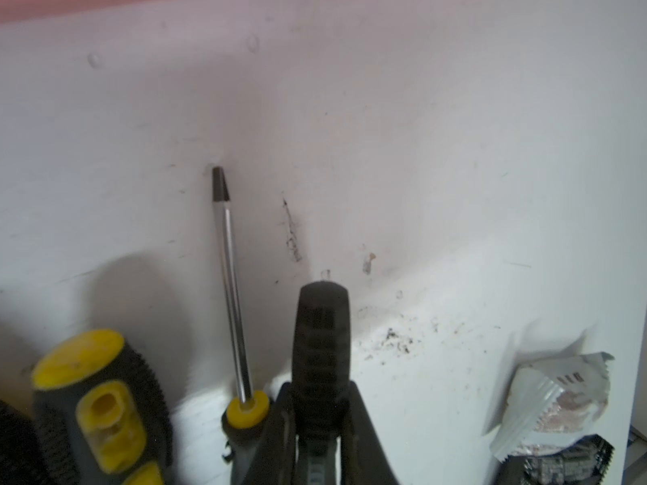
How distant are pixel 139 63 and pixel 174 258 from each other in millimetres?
49

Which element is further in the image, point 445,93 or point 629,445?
point 629,445

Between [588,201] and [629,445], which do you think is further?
[629,445]

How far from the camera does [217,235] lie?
83 mm

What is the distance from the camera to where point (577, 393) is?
0.146 metres

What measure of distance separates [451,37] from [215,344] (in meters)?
0.129

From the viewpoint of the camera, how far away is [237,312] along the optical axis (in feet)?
0.290

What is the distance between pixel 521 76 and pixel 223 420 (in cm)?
16.4

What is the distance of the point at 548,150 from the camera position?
0.127 metres

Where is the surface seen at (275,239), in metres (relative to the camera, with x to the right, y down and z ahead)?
(-0.016, -0.001, 0.091)

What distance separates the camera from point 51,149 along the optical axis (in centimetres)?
6.4

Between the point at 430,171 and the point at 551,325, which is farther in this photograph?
the point at 551,325

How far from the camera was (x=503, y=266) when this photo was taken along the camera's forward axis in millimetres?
134

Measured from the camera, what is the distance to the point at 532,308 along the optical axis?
0.149 meters

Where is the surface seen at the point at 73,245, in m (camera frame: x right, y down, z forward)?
(-0.067, 0.001, 0.070)

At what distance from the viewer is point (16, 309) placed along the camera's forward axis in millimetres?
69

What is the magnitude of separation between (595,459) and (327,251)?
0.731 feet
